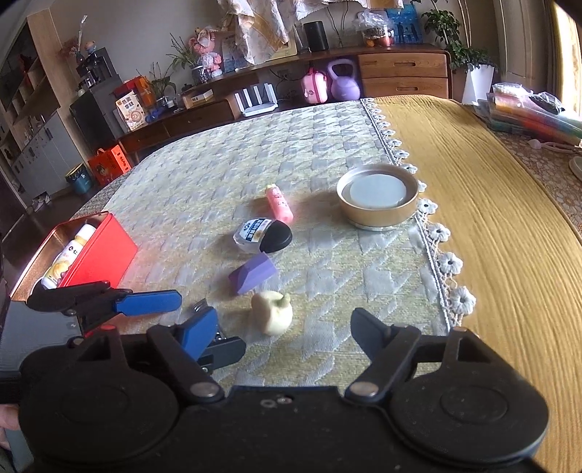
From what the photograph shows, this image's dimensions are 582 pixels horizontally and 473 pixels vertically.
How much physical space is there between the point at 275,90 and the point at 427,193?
5.710 ft

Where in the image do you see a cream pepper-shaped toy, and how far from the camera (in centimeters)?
(273,317), 16.4 centimeters

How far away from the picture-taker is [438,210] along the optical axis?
0.22 metres

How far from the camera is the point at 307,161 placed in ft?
1.11

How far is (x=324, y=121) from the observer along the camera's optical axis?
0.42 metres

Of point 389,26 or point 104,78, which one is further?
point 104,78

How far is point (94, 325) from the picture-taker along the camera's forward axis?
0.15 meters

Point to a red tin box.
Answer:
[78, 251]

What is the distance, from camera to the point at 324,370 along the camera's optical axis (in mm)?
154

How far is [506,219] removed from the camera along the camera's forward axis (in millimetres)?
189

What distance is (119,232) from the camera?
0.28 meters

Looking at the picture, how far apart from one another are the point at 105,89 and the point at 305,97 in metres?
1.74

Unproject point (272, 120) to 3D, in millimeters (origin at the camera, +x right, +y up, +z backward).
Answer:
(-26, 251, -489)

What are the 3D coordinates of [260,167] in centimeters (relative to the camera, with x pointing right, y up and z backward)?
(-3.4, 11.0, -35.8)

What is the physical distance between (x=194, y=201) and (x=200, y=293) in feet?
0.53

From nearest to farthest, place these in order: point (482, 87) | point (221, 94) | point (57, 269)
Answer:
point (57, 269) < point (482, 87) < point (221, 94)

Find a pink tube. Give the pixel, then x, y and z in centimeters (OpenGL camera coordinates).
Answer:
(279, 204), at (-0.6, 4.2, -25.8)

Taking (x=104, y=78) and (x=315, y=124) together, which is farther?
(x=104, y=78)

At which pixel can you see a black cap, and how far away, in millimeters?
(277, 236), 232 millimeters

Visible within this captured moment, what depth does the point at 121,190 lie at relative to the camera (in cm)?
47.3

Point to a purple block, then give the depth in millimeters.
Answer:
(253, 277), 207 millimeters

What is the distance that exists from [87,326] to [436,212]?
29.6 centimetres

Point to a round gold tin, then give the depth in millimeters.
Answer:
(378,200), 220 millimeters
